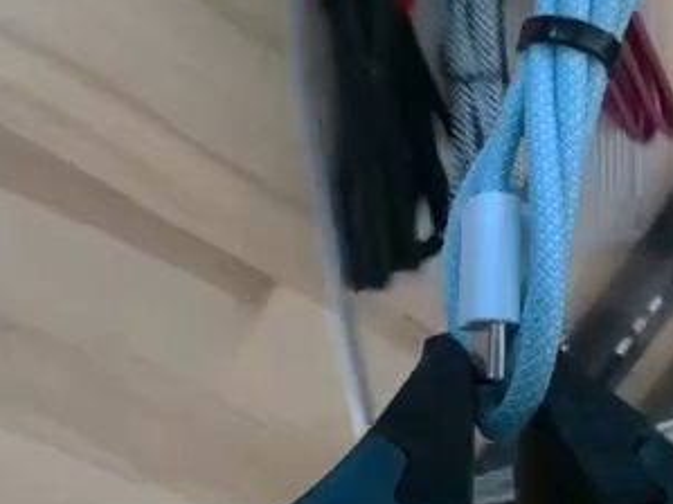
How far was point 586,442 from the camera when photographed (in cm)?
7.1

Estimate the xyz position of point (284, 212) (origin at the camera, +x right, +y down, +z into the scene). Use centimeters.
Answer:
(-1.7, -1.4, 25.8)

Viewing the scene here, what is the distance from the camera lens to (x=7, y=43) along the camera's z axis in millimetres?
225

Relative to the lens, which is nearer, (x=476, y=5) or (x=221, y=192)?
(x=476, y=5)

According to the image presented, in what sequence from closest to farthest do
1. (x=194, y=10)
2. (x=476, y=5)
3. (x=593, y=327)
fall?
(x=476, y=5) → (x=194, y=10) → (x=593, y=327)

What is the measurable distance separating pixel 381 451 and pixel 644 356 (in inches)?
10.31

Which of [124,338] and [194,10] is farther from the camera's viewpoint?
[124,338]

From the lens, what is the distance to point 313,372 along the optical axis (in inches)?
11.06

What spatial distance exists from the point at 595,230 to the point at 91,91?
0.615 feet

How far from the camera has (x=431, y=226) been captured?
231 millimetres

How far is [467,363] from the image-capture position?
0.311 feet

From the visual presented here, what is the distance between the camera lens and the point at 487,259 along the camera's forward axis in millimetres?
98

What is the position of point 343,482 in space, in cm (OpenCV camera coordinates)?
(0.1, 2.0, 6.5)

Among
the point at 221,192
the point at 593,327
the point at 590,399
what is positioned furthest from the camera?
the point at 593,327

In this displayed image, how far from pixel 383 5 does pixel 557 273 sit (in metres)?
0.13

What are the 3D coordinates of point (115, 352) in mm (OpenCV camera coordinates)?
(-75, 34, 264)

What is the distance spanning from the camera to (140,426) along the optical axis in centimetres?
27.5

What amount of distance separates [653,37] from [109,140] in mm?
195

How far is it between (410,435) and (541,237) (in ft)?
0.12

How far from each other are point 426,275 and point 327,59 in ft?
0.29

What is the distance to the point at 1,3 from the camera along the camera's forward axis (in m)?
0.22

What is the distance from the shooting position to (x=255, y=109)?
0.801ft

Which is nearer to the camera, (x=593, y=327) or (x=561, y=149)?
(x=561, y=149)
